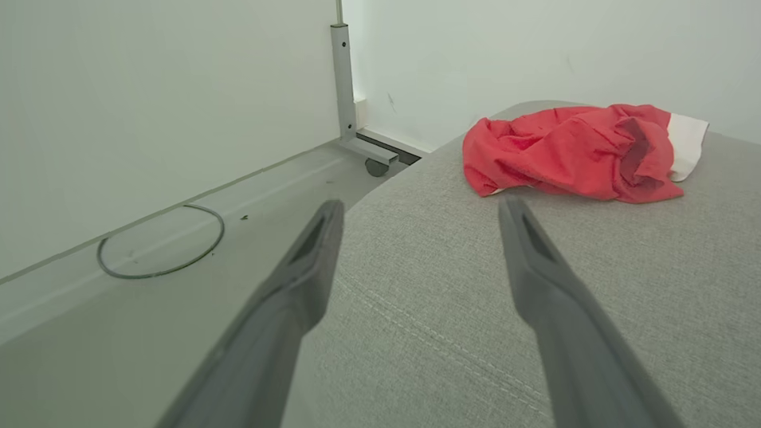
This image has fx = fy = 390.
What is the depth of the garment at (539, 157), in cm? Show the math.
Physical span: about 18.0 cm
Edge pixels: (463, 160), (673, 152)
Apparent span = sqrt((673 - 463)^2 + (160 - 152)^2) = 210 px
Depth = focal length * physical span / apparent span = 390 * 18.0 / 210 = 33.4 cm
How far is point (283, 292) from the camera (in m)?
0.077
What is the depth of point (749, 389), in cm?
21.4
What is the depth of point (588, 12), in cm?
69.8
